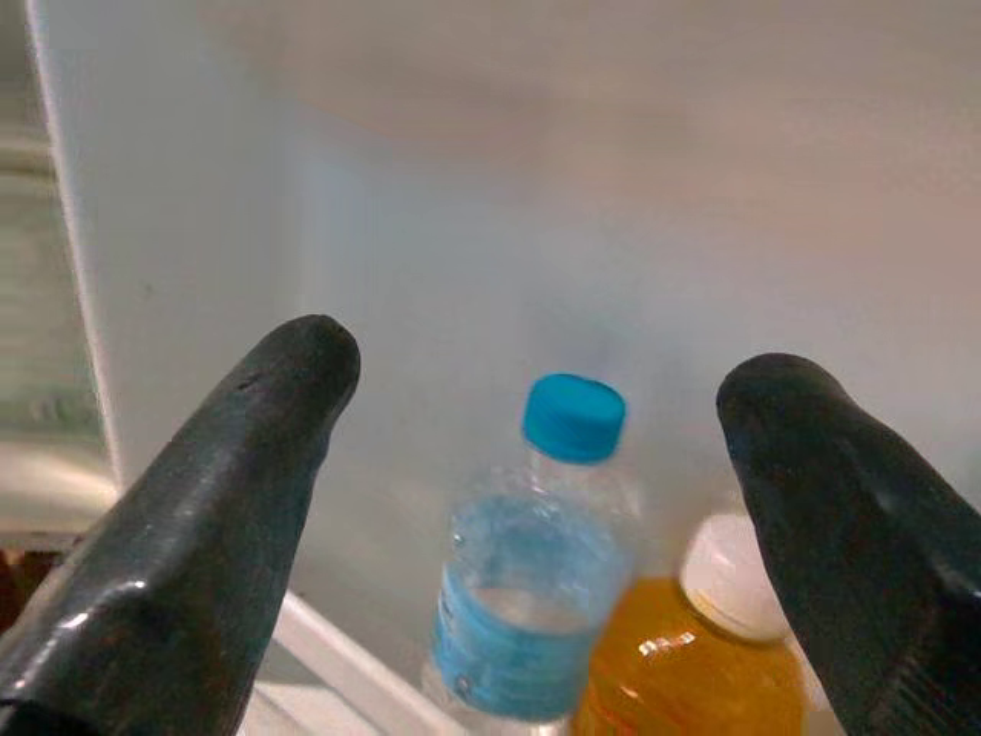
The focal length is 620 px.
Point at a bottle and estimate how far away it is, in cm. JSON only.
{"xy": [540, 568], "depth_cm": 17.2}
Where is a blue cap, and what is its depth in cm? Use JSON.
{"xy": [574, 413], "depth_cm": 15.7}
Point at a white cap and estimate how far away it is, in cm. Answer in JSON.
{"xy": [727, 586], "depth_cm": 14.0}
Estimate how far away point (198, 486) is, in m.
0.06
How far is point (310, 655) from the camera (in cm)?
21.0
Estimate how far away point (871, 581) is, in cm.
6.5
